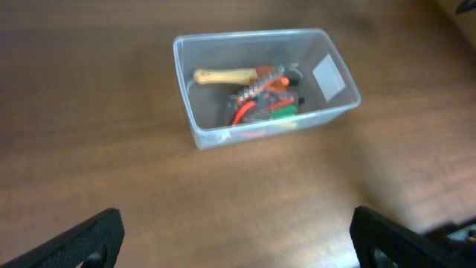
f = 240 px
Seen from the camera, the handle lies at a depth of 490 mm.
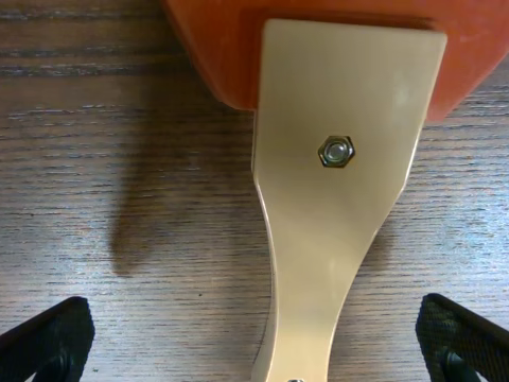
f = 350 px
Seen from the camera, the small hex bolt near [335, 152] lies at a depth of 71 mm.
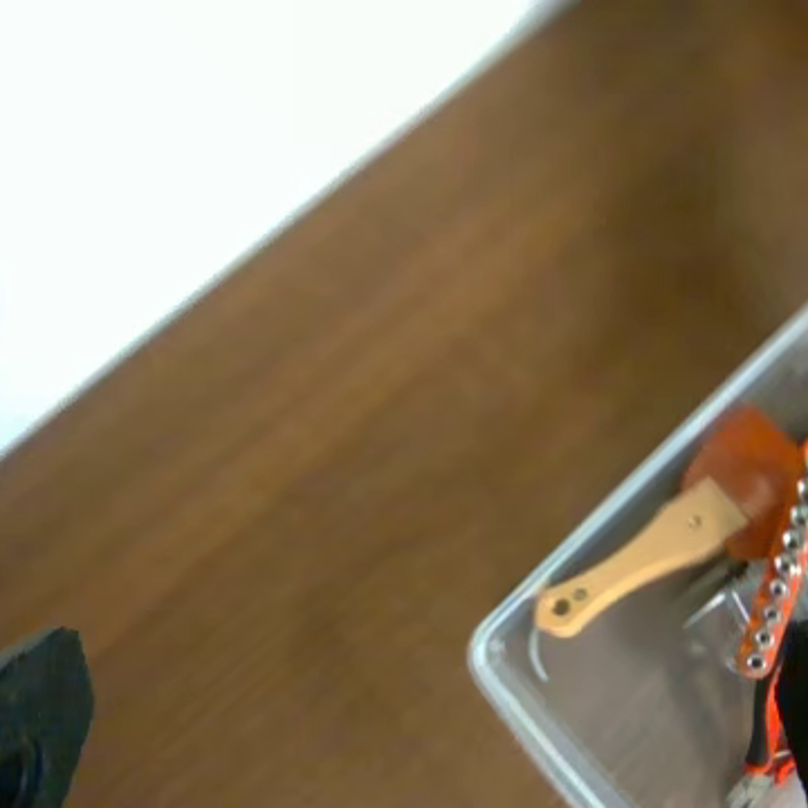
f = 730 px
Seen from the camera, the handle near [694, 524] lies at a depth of 405 mm.
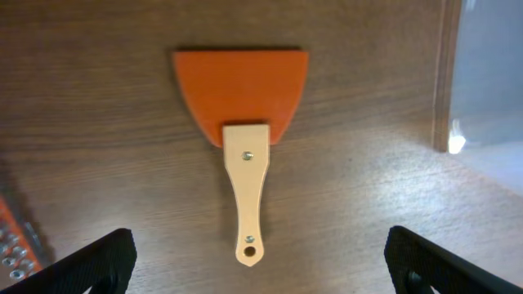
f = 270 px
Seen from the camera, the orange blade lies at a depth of 194 mm.
